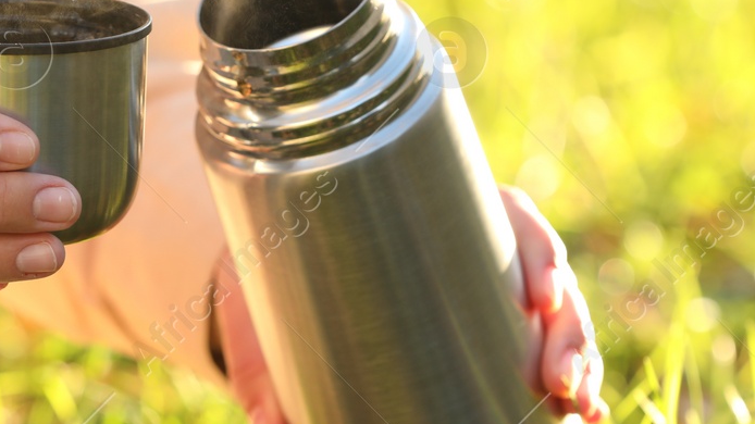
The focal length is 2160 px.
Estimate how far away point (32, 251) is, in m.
0.491
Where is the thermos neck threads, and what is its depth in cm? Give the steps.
Pixel: (306, 51)
Edge pixels: (199, 94), (408, 10)
Apparent size = sqrt((408 - 199)^2 + (94 - 10)^2) = 225 px
True size ≈ 5.5 cm
Depth = focal length * true size / apparent size = 2160 * 5.5 / 225 = 52.8 cm
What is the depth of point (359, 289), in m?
0.546
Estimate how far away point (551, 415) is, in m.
0.579
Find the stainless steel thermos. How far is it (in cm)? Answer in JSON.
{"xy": [407, 347], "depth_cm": 55.2}
